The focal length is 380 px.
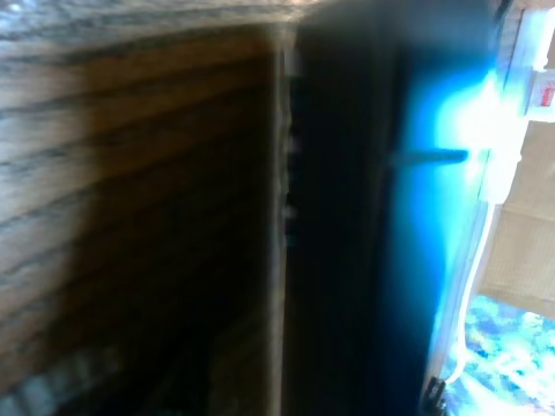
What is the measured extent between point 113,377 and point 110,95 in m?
0.057

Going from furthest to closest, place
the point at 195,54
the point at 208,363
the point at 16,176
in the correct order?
the point at 208,363
the point at 195,54
the point at 16,176

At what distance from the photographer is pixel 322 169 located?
0.273 feet

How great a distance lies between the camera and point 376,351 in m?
0.076

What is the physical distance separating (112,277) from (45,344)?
0.015 metres

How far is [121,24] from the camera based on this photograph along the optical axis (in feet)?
0.200

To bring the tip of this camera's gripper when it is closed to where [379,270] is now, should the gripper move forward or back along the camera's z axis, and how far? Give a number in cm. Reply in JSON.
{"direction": "back", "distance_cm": 2.2}

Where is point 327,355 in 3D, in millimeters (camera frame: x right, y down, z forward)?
(12, 34, 88)

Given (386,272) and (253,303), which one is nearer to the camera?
(386,272)

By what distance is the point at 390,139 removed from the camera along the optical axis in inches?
2.66

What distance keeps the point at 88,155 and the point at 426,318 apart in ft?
0.224

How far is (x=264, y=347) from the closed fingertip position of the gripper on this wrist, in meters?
0.032

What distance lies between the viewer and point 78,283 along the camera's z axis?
6.6 centimetres

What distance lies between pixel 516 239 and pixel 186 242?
2.958ft

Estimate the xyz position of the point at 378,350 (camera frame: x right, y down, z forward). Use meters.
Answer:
(0.020, 0.029, 0.075)

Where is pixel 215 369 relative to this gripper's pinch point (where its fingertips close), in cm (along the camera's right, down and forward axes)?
(-1.4, 1.2, 1.1)

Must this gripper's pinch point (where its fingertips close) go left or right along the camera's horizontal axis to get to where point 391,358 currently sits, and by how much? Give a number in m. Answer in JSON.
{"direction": "right", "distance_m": 0.026}

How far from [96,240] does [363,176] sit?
0.167 ft

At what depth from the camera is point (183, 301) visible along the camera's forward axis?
0.290 ft

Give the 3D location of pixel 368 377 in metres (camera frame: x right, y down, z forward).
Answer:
(0.019, 0.035, 0.077)

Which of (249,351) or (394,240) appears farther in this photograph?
(249,351)

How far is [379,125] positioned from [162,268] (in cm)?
5.3

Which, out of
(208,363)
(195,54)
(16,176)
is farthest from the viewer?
(208,363)

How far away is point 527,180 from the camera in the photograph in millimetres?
764

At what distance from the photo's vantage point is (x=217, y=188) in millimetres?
88

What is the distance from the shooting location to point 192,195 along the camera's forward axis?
0.271 feet

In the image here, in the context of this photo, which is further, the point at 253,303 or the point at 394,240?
the point at 253,303
